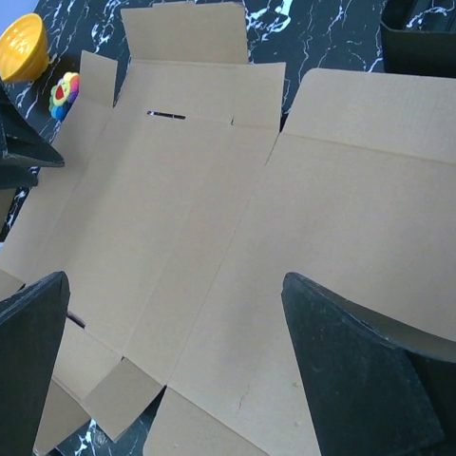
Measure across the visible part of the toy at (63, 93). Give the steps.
Actual span ≈ 6.9 cm
Opposite edges: (51, 115), (75, 73)
Span in the image = sqrt((75 - 51)^2 + (115 - 73)^2) = 48 px
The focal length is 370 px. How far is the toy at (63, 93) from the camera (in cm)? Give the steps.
Depth = focal length * actual span / span in the image = 370 * 6.9 / 48 = 53.2 cm
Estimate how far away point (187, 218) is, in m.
0.38
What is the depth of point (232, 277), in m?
0.33
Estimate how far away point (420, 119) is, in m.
0.29
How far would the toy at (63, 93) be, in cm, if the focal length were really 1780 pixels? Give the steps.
Depth = focal length * actual span / span in the image = 1780 * 6.9 / 48 = 255.9 cm
